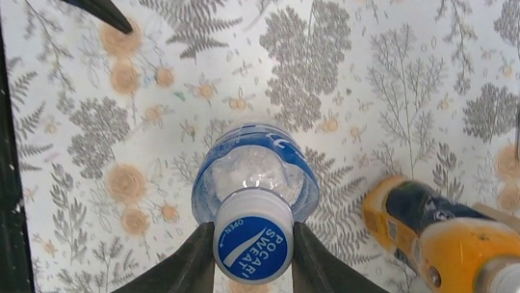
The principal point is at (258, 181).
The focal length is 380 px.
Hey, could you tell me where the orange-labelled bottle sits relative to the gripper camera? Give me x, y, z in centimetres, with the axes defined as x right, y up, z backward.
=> (12.6, -4.4, -22.8)
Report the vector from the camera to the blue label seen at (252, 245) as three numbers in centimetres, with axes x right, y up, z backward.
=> (-0.2, -2.2, -13.4)
